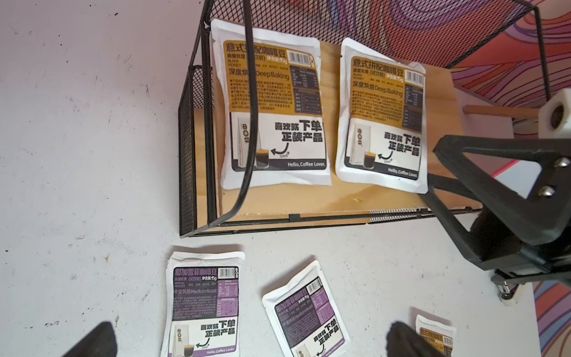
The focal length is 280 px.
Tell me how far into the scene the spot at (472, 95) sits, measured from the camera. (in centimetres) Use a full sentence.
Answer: The spot at (472, 95) lies at roughly 74.5 centimetres from the camera.
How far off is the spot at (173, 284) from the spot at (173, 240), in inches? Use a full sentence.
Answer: The distance from the spot at (173, 240) to the spot at (173, 284) is 1.9 inches.
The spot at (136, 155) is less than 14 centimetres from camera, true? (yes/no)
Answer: No.
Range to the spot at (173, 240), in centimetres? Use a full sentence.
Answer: Relative to the camera, the spot at (173, 240) sits at a depth of 32.5 centimetres.
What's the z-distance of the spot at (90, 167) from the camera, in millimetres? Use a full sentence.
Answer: The estimated depth of the spot at (90, 167) from the camera is 295 millimetres.
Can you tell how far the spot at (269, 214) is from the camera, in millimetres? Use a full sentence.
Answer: The spot at (269, 214) lies at roughly 210 millimetres from the camera.
